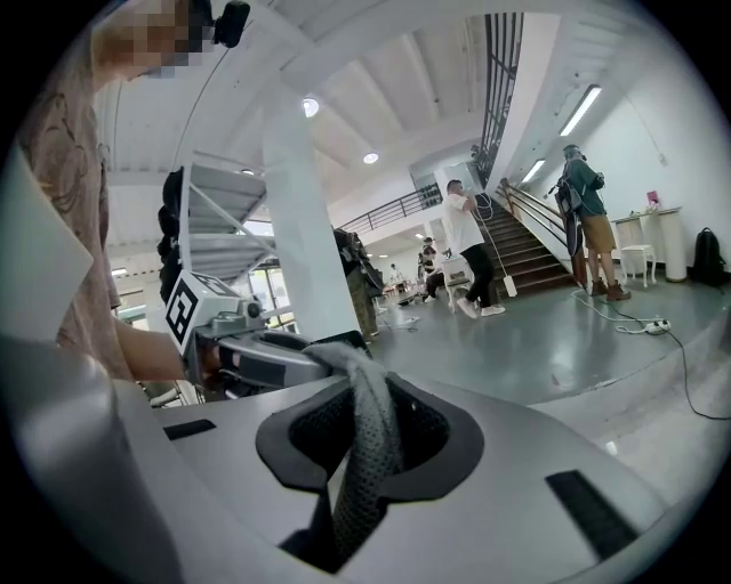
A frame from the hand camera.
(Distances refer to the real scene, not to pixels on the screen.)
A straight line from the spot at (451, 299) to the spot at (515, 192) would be 3.0 m long.
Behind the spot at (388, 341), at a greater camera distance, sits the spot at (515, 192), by 0.9 m.
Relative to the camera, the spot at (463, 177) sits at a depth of 5.3 m.
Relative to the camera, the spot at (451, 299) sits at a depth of 2.4 m.
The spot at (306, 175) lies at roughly 0.8 m from the camera.
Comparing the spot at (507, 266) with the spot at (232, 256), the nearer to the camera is the spot at (232, 256).
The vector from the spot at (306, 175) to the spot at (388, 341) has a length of 1.8 m.
